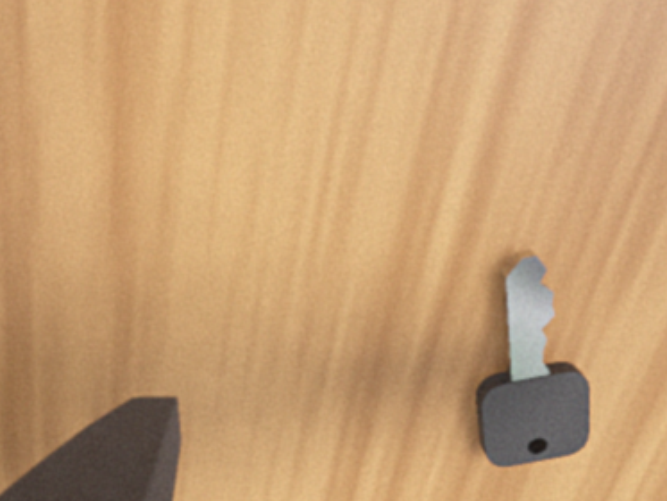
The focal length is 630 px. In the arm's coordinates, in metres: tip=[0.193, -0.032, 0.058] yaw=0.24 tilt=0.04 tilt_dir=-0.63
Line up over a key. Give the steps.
Key: at (530, 382)
Where the gripper would land: (394, 333)
Gap right in the picture: about 0.025 m
Gap up in the picture: about -0.008 m
Picture right, in the arm's axes = (cos(yaw), sin(yaw)) = (cos(0.24), sin(0.24)) = (0.971, 0.238)
Picture up, in the arm's axes = (-sin(yaw), cos(yaw)) = (-0.238, 0.971)
Move = gap right * picture right + gap up * picture up = 0.025 * (0.971, 0.238) + (-0.008) * (-0.238, 0.971) = (0.026, -0.002) m
Goal = tip + move = (0.193, -0.032) + (0.026, -0.002) = (0.219, -0.034) m
Distance to move = sqrt(0.026^2 + (-0.002)^2) = 0.026 m
Lined up already (within 0.02 m)? 0.026 >= 0.02, so no
